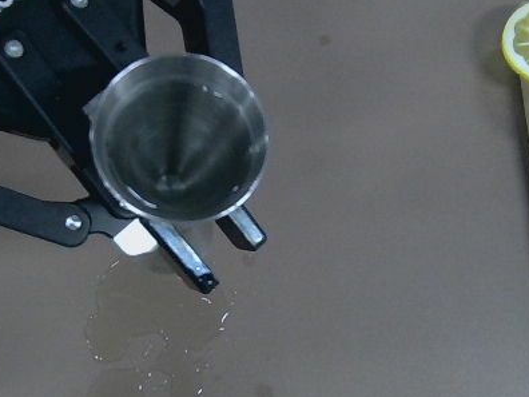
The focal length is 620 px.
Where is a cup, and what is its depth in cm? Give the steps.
Location: (178, 124)
Edges: (92, 147), (266, 130)
Apparent span = √((266 - 92)² + (147 - 130)²) = 175 px
Physical span ≈ 4.7 cm
Depth = focal length · physical span / apparent span = 620 · 4.7 / 175 = 16.7 cm
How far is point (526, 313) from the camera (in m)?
0.401
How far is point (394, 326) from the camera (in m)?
0.395
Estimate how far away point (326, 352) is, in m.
0.391
